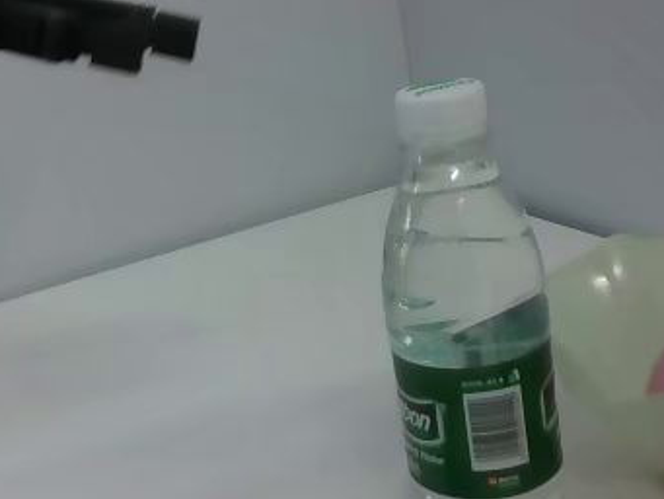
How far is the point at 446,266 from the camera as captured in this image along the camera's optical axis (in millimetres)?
425

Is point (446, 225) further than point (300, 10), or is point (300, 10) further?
point (300, 10)

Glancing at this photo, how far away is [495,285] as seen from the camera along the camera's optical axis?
42.6cm

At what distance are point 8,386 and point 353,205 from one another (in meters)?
0.349

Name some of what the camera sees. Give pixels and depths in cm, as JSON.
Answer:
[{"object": "plate", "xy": [627, 316], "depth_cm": 57.9}, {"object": "bottle", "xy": [472, 338], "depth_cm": 42.9}]

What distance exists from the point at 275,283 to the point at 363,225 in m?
0.120

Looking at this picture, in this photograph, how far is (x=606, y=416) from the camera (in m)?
0.474

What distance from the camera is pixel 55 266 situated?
0.862 metres

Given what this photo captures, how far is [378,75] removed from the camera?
3.123 feet

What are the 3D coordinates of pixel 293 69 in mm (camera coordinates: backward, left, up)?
(-914, 30, 140)

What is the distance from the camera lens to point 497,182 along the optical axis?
429mm

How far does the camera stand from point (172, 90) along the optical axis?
872 mm

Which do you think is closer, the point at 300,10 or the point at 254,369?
the point at 254,369

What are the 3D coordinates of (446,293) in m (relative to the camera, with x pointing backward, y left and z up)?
(-0.426, -0.041, -0.016)

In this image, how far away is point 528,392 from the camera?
1.436 ft

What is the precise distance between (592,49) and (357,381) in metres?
0.269

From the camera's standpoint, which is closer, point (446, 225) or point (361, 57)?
point (446, 225)

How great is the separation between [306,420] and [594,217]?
0.299 metres
